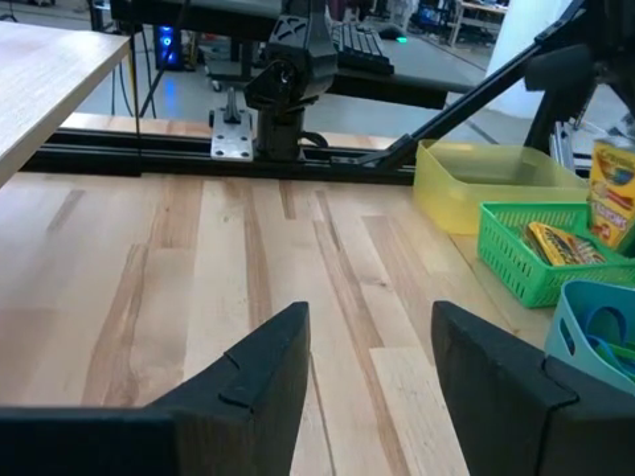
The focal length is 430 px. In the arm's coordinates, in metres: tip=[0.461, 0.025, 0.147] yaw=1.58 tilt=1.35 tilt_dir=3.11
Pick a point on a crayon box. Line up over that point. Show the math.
Crayon box: pixel (630, 183)
Going straight down, the gripper lands: below the picture
Offset right in the picture ≈ 0.267 m
Offset up in the picture ≈ 0.272 m
Picture right, in the arm's axes = (cos(yaw), sin(yaw)) = (cos(1.58), sin(1.58)) = (-0.009, 1.000)
Picture up, in the arm's axes = (-sin(yaw), cos(yaw)) = (-1.000, -0.009)
Move = offset right · picture right + offset up · picture up = 0.267 · (-0.009, 1.000) + 0.272 · (-1.000, -0.009) = (-0.274, 0.265) m
Goal = tip + move = (0.461, 0.025) + (-0.274, 0.265) = (0.187, 0.290) m
Length of the move = √((-0.274)² + 0.265²) = 0.381 m
Lined up before moving (within 0.02 m)? 0.381 ≥ 0.02, so no
